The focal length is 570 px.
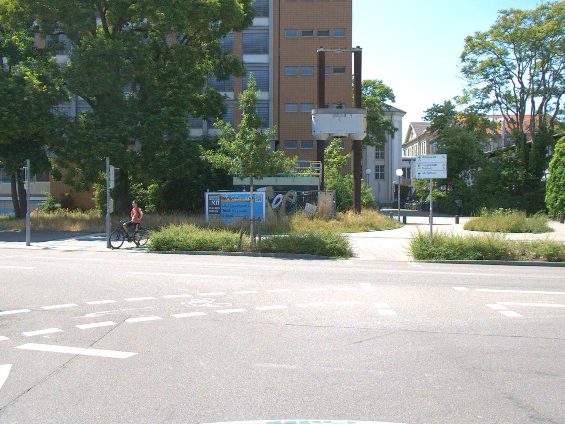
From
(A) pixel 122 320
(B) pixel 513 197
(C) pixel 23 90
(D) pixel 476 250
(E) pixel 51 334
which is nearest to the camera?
(E) pixel 51 334

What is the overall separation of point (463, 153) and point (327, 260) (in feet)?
134

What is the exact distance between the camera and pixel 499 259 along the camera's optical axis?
17828mm

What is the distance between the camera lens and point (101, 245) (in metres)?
24.5

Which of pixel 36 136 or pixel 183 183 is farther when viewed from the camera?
pixel 183 183

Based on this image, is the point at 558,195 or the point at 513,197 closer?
the point at 558,195

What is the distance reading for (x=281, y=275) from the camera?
14.4 m

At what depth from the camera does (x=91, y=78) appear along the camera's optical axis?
3047 centimetres

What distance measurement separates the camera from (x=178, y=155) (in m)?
32.8

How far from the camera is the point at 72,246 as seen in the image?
23.8m

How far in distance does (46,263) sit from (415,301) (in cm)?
1193

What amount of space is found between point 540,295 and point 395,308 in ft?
11.8

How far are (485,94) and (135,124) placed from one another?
2952 cm

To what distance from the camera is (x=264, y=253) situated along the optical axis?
788 inches

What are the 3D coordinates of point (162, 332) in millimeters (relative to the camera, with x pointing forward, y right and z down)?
(7426, -1558, 1497)

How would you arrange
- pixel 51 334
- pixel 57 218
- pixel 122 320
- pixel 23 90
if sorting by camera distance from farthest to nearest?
pixel 57 218
pixel 23 90
pixel 122 320
pixel 51 334

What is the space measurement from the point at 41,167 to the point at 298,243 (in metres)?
17.6

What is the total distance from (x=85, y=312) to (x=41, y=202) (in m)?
41.6

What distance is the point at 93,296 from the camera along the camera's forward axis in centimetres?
1046

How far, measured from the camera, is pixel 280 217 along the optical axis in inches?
1158

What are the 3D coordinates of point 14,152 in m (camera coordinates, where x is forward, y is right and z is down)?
(30.85, -14.51, -3.09)

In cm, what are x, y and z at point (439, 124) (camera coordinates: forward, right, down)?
(5717, 1577, -831)

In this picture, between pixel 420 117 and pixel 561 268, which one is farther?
pixel 420 117
